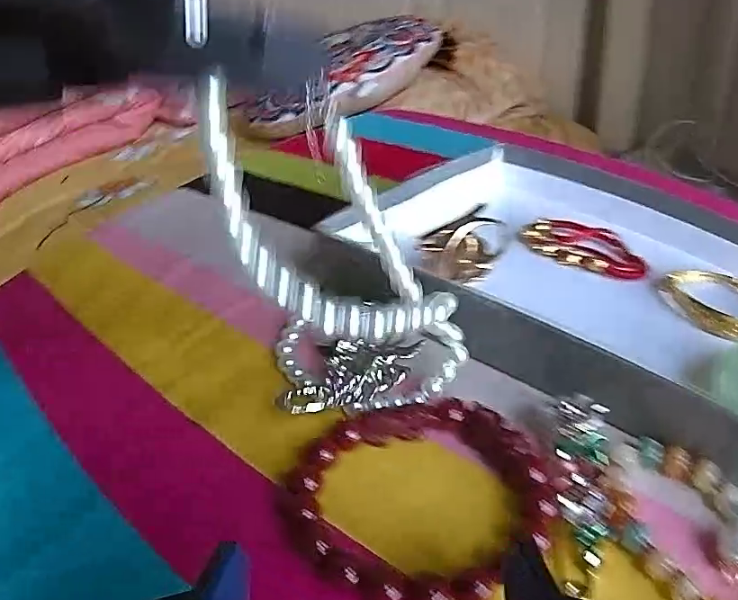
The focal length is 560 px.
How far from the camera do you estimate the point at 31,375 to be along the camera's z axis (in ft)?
0.743

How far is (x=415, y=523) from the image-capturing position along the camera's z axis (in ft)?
0.510

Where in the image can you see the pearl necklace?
(281, 271)

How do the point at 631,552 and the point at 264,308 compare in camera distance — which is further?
the point at 264,308

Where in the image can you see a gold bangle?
[717, 302]

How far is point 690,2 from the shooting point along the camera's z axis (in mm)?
792

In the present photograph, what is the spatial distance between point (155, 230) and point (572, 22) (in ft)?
3.110

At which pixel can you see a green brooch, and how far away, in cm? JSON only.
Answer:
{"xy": [582, 442], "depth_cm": 16.5}

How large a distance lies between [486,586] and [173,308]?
0.196 metres

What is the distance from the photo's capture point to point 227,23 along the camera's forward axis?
0.110 metres

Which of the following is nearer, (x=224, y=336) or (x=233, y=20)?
(x=233, y=20)

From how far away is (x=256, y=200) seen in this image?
36.5cm

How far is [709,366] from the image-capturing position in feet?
0.677

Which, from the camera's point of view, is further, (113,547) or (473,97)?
(473,97)

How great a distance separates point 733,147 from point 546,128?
36.6 cm

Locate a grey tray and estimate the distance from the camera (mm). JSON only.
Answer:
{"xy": [596, 352], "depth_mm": 174}

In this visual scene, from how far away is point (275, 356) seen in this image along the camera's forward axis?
0.737ft

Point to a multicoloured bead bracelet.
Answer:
(704, 550)

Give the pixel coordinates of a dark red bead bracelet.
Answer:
(398, 505)

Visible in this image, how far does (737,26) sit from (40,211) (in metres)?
1.247

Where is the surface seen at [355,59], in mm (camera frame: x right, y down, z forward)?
(-21, -394, 844)

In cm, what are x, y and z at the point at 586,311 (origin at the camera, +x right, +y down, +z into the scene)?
(9.8, 0.2, 24.0)

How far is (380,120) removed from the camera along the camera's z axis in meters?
0.515
